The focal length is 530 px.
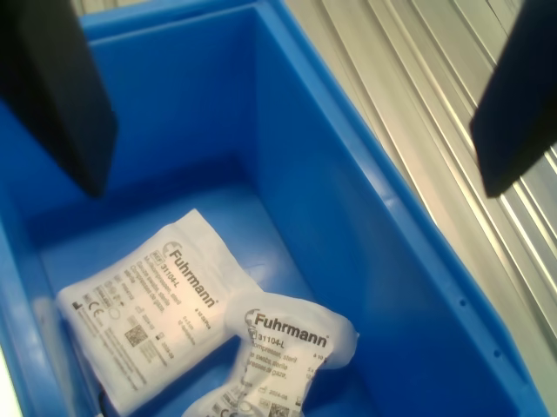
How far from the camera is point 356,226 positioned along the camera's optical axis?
0.779ft

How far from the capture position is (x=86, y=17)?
0.218 m

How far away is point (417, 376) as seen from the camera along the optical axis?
0.237 meters

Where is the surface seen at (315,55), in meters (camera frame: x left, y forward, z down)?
(-0.016, 0.238, -0.066)

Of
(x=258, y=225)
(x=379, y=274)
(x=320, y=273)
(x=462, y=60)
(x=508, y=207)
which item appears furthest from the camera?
(x=462, y=60)

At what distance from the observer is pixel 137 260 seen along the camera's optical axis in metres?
0.274

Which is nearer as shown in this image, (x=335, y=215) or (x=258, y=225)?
(x=335, y=215)

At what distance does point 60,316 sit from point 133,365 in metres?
0.047

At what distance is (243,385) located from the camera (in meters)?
0.238

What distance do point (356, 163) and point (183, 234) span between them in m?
0.113

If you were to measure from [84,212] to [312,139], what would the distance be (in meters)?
0.149

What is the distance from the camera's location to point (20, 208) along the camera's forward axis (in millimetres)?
288

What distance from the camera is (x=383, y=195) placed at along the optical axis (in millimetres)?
212

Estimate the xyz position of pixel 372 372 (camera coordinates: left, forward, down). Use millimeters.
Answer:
(-49, 279, 89)

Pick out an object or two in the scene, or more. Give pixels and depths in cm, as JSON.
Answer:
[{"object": "blue box", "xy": [365, 226], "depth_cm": 23.0}]

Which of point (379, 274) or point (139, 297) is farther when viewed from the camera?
point (139, 297)

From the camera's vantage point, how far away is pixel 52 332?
0.205 m

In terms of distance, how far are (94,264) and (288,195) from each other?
0.115 m
